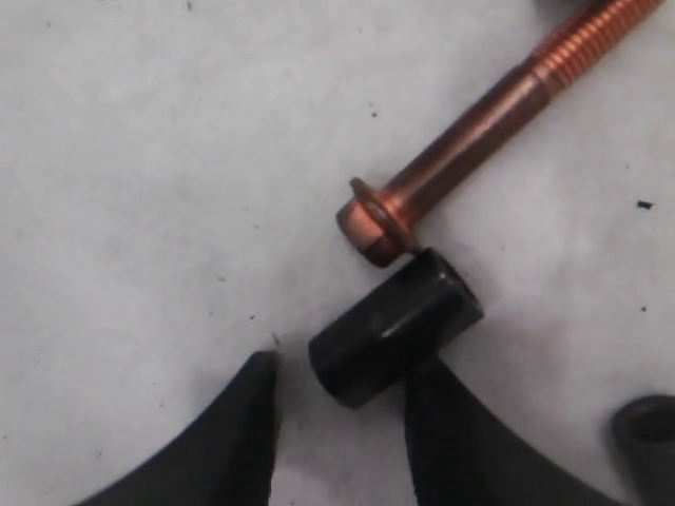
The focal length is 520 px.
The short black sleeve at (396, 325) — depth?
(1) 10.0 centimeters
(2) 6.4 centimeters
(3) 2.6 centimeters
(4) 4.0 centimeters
(1) 10.0 centimeters

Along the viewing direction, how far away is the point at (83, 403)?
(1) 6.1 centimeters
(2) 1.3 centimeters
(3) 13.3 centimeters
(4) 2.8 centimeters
(3) 13.3 centimeters

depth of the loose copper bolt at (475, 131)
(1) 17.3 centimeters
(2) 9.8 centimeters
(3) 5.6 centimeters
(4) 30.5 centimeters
(2) 9.8 centimeters

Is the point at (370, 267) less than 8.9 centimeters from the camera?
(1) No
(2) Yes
(1) No

